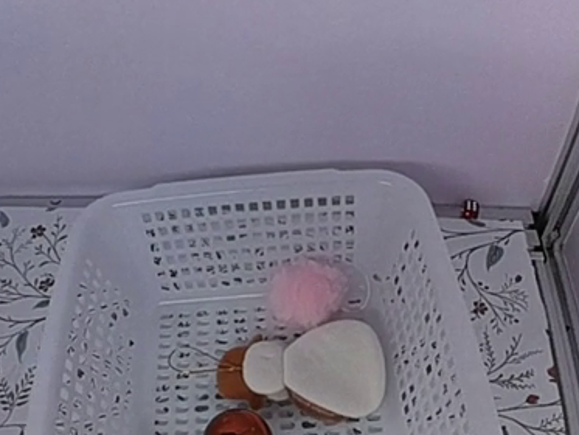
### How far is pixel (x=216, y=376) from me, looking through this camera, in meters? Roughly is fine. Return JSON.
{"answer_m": 0.39}

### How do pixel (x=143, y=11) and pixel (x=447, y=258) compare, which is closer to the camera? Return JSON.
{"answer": "pixel (x=447, y=258)"}

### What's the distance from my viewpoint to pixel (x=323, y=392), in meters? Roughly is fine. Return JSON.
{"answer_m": 0.36}

